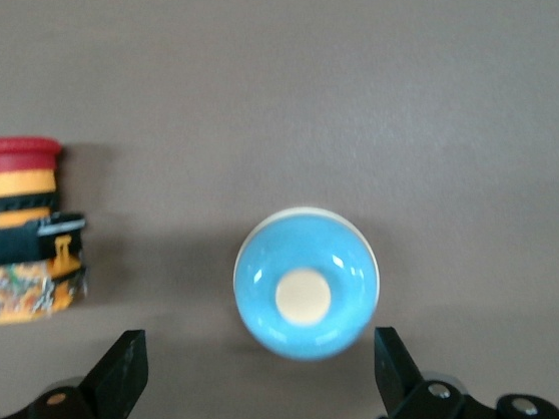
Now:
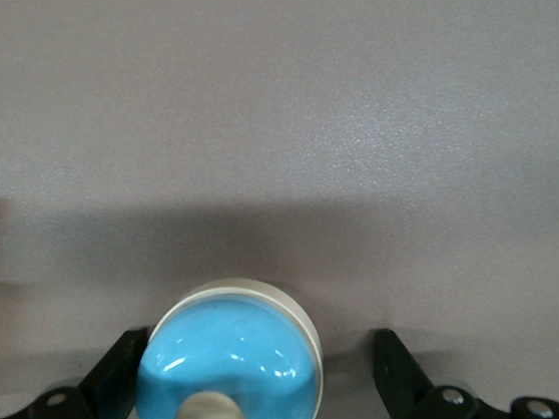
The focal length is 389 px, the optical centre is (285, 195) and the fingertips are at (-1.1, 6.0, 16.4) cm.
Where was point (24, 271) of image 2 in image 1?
[131, 203]
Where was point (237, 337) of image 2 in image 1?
[318, 239]
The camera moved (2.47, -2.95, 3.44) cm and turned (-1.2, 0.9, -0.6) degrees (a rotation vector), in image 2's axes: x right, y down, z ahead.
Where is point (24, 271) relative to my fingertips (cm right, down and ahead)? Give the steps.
Same point in image 1: (131, 203)
Lens distortion: small
With the camera's turn undone = (131, 203) rotated by (1.2, -0.9, 0.6) degrees = (124, 193)
Shift in x = 124 - 24 = 100 px
Pixels from centre = 124 - 285 = -161 px
Depth = (focal length · move right - pixels from centre · move ahead) / shift = (389 · 2.47 - (-161) · 3.44) / 100 = (960.83 - (-553.84)) / 100 = 1514.67 / 100 = 15.1 cm
Right of the camera = (x - centre x) · depth / focal length = (24 - 285) · 15.1 / 389 = -10.1 cm
Down from the camera = (y - centre y) · depth / focal length = (271 - 195) · 15.1 / 389 = 3.0 cm
Offset = (right, down, depth) - fingertips = (-10.1, 3.0, 15.1) - (-1.1, 6.0, 16.4) = (-9.0, -3.0, -1.3) cm
Between the fingers? no
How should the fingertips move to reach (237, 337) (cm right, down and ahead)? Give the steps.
Same point in image 1: (318, 239)
Lens distortion: small
With the camera's turn undone = (318, 239) rotated by (1.2, -0.9, 0.6) degrees = (311, 231)
Shift in y = 231 - 337 = -106 px
Pixels from centre = 231 - 195 = 36 px
Depth = (focal length · move down - pixels from centre · move ahead) / shift = (389 · (-2.95) - 36 · 3.44) / (-106) = (-1147.55 - 123.84) / (-106) = -1271.39 / (-106) = 12.0 cm
Right of the camera = (x - centre x) · depth / focal length = (237 - 285) · 12.0 / 389 = -1.5 cm
Down from the camera = (y - centre y) · depth / focal length = (337 - 195) · 12.0 / 389 = 4.4 cm
Offset = (right, down, depth) - fingertips = (-1.5, 4.4, 12.0) - (-1.1, 6.0, 16.4) = (-0.4, -1.6, -4.4) cm
Between the fingers? no
